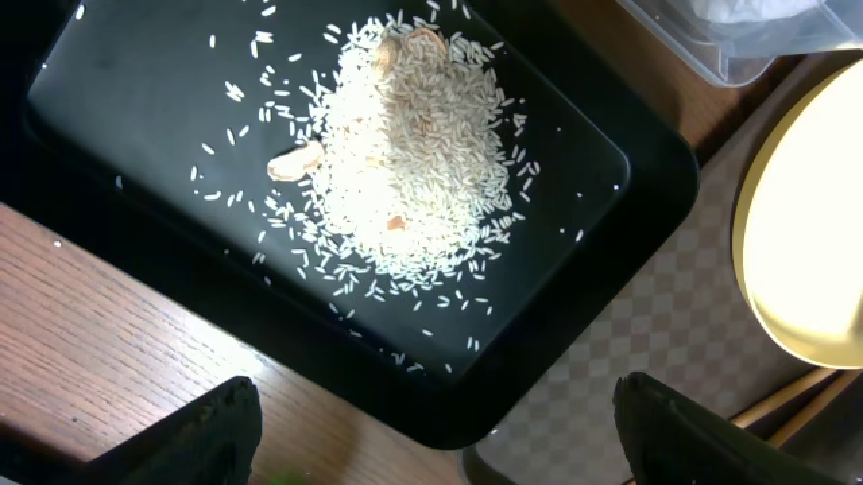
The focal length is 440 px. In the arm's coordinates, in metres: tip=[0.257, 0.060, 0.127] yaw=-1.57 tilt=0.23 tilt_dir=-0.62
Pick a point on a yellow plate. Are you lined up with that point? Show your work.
Yellow plate: pixel (798, 214)
Where the gripper would land: (398, 239)
Error right in the picture ~ 0.225 m
Error up in the picture ~ 0.011 m
Picture right, in the arm's axes = (cos(yaw), sin(yaw)) = (cos(-1.57), sin(-1.57)) = (0.001, -1.000)
Picture up, in the arm's axes = (-sin(yaw), cos(yaw)) = (1.000, 0.001)
Move = error right * picture right + error up * picture up = 0.225 * (0.001, -1.000) + 0.011 * (1.000, 0.001) = (0.011, -0.225) m
Target = tip + move = (0.257, 0.060) + (0.011, -0.225) = (0.268, -0.165) m
Distance to move = sqrt(0.011**2 + (-0.225)**2) = 0.225 m
Lined up (within 0.02 m)? 0.225 >= 0.02, so no
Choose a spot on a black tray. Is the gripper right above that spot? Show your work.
Black tray: pixel (127, 107)
Where the gripper would land: (398, 239)
Error right in the picture ~ -0.119 m
Error up in the picture ~ 0.063 m
Picture right, in the arm's axes = (cos(yaw), sin(yaw)) = (cos(-1.57), sin(-1.57)) = (0.001, -1.000)
Picture up, in the arm's axes = (-sin(yaw), cos(yaw)) = (1.000, 0.001)
Move = error right * picture right + error up * picture up = -0.119 * (0.001, -1.000) + 0.063 * (1.000, 0.001) = (0.063, 0.119) m
Target = tip + move = (0.257, 0.060) + (0.063, 0.119) = (0.320, 0.179) m
Distance to move = sqrt(0.063**2 + 0.119**2) = 0.135 m
Lined up (within 0.02 m)? 0.135 >= 0.02, so no
